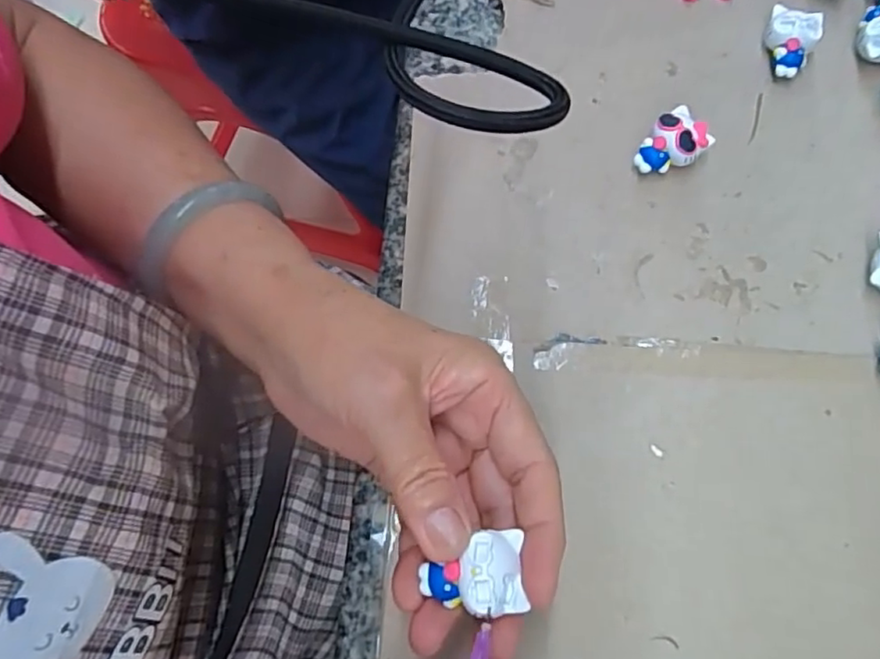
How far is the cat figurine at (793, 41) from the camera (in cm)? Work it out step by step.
Endpoints: (784, 5), (784, 79)
True size ≈ 3.8 cm
Size in the image = 79 - 5 = 74 px
Focal length ≈ 610 px
Depth = focal length · true size / size in the image = 610 · 3.8 / 74 = 31.3 cm
